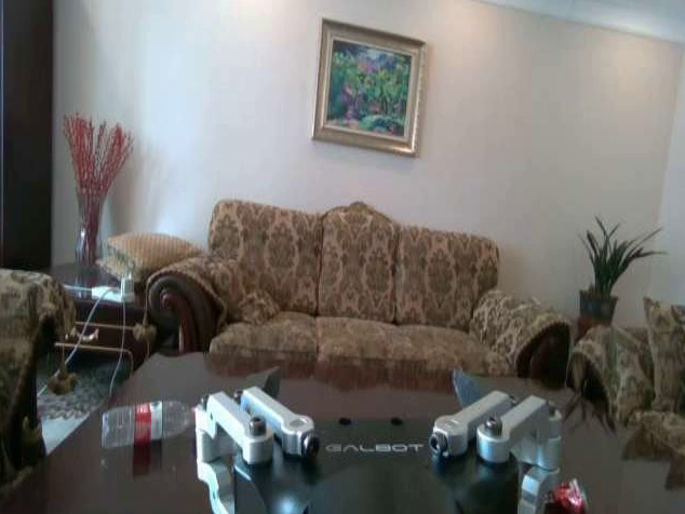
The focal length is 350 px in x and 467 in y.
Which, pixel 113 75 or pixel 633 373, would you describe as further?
pixel 113 75

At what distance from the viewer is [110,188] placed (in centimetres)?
251.1

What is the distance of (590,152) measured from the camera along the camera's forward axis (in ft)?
9.351

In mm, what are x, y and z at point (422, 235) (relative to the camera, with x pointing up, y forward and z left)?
(114, 2474, -574)

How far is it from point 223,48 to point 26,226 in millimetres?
1552

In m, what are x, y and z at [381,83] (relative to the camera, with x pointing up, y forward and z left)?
(0.981, 2.642, -0.302)

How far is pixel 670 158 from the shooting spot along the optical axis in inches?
114.64

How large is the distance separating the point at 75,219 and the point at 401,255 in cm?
232.9

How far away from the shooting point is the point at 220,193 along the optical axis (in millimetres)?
2588

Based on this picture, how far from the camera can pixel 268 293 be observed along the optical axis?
2291 millimetres

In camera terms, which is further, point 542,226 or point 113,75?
point 542,226

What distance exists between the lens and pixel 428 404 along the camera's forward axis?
116.5 cm

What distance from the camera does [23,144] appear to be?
2.200 m

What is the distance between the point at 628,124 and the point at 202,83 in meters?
3.391

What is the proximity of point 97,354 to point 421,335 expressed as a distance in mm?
1795

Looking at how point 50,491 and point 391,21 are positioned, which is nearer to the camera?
point 50,491

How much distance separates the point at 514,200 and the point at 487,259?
597 mm

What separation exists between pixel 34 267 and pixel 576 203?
13.259 ft

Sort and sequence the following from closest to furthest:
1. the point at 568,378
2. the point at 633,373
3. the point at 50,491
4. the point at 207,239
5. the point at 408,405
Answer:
1. the point at 50,491
2. the point at 408,405
3. the point at 633,373
4. the point at 568,378
5. the point at 207,239

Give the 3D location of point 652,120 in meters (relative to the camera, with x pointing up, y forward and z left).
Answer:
(0.852, 2.886, -2.581)

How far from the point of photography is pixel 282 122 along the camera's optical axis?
2.601 metres

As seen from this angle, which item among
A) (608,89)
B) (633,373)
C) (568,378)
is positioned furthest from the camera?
(608,89)

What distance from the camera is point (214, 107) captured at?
8.354 feet
